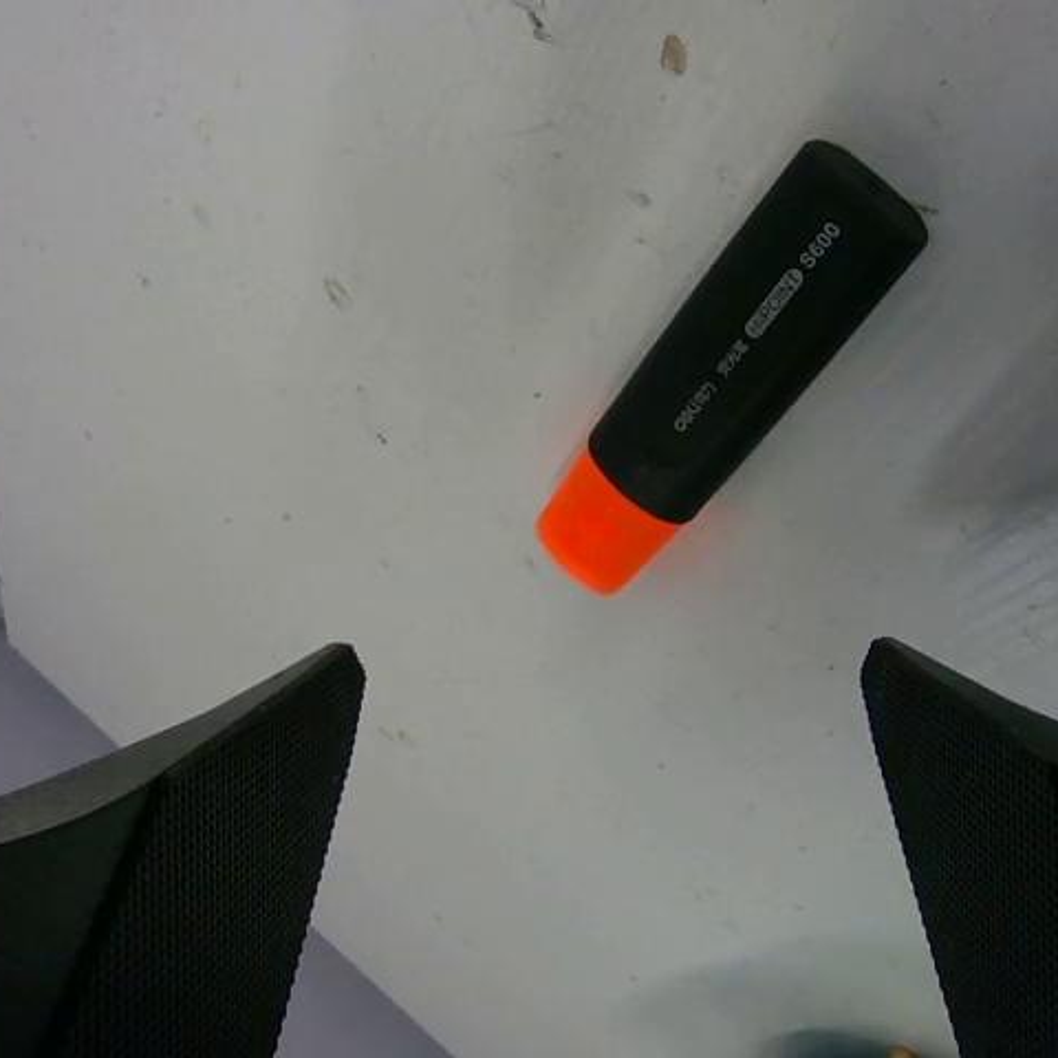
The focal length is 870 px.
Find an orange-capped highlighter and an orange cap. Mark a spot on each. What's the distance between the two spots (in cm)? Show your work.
Orange-capped highlighter: pixel (832, 236), depth ≈ 13.0 cm
Orange cap: pixel (591, 527), depth ≈ 18.5 cm
Gap in the image plane ≈ 5.7 cm
Depth gap = 18.5 - 13.0 = 5.5 cm
Straight-line distance = √(gap in the image plane² + depth gap²) = √(5.7² + 5.5²) = 7.9 cm
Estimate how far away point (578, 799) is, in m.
0.28
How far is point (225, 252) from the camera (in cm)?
22.4
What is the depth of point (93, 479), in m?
0.35
